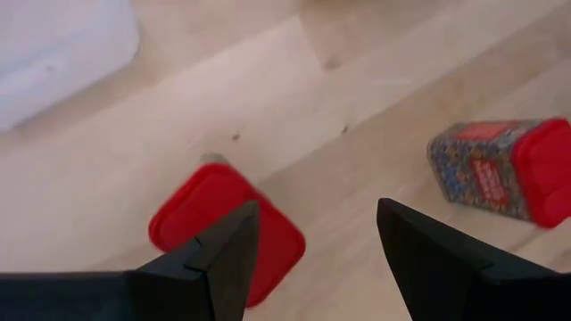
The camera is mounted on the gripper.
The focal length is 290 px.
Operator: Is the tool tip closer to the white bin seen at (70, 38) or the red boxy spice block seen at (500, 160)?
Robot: The red boxy spice block is the closer one.
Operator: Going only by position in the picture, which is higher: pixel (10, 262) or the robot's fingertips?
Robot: In the picture, the robot's fingertips appear higher than pixel (10, 262).
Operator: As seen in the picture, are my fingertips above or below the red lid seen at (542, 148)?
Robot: In the picture, the fingertips are below the red lid seen at (542, 148).
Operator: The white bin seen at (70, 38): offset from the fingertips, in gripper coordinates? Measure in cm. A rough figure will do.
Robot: Using the gripper's own axes, the move from the fingertips to the white bin seen at (70, 38) is 14 centimetres to the left, 7 centimetres up and 9 centimetres forward.
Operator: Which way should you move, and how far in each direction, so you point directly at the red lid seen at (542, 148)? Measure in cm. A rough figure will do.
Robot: About 15 centimetres to the right and 0 centimetres up.
